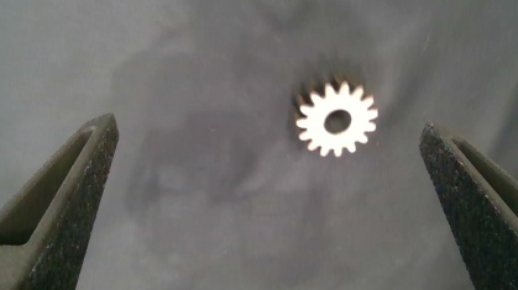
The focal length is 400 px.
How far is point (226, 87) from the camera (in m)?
0.224
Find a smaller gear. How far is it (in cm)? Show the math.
Position in the image: (339, 114)
Edge pixels: (307, 140), (368, 95)
Size in the image = √((368 − 307)² + (140 − 95)²) = 76 px
True size ≈ 3.9 cm
Distance from the camera = focal length × true size ÷ size in the image = 400 × 3.9 ÷ 76 = 20.5 cm
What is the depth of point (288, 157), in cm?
24.8
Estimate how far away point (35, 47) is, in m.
0.208
